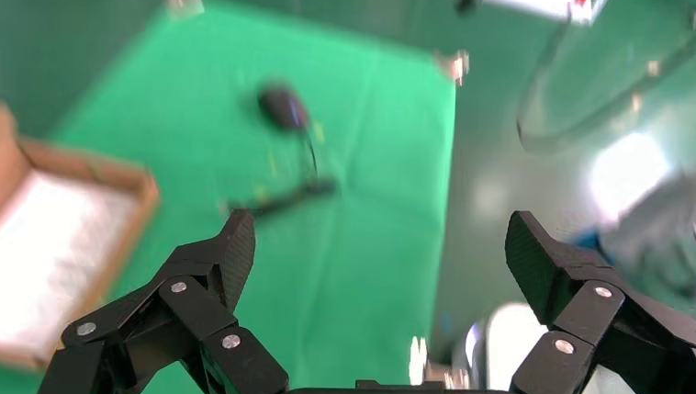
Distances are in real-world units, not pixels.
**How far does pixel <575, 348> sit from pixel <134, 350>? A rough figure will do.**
101 mm.

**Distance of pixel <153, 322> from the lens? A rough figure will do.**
102 mm.

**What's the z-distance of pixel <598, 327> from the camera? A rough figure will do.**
91 mm.

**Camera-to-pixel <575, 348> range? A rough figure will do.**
85 mm.

